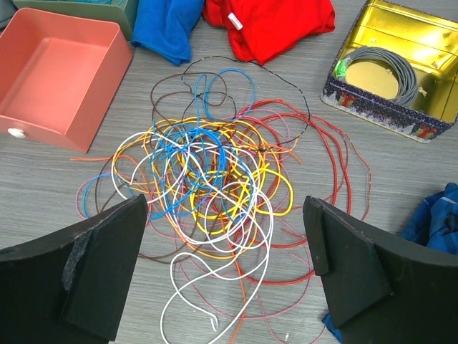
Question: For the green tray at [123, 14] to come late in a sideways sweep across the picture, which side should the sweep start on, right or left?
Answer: Right.

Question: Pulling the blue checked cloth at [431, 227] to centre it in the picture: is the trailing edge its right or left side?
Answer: Right.

